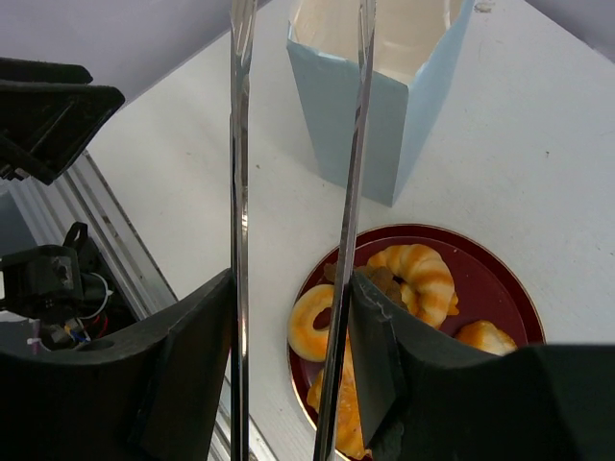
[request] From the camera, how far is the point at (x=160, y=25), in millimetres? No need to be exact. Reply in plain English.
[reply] Somewhere near 615 millimetres.
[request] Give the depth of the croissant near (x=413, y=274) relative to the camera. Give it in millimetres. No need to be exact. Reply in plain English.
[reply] Roughly 442 millimetres from the viewpoint.
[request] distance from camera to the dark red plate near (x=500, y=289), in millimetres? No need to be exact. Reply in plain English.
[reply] Maybe 472 millimetres.
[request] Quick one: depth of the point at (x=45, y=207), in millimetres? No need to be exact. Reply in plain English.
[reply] I'd estimate 620 millimetres.
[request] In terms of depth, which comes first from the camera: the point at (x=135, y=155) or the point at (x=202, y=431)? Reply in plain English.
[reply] Looks like the point at (x=202, y=431).
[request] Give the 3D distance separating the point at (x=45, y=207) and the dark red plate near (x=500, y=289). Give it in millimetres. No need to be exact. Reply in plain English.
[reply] About 705 millimetres, straight-line.
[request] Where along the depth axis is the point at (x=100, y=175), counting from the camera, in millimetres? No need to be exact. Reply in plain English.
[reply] Roughly 623 millimetres.
